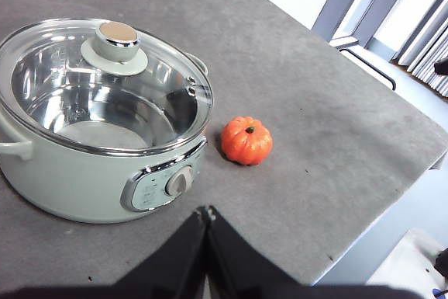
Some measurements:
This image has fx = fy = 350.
Give the lateral move that would center the gripper on the pumpkin.
=> 6.4 cm right.
Depth to the pumpkin, please.
=> Around 54.8 cm.
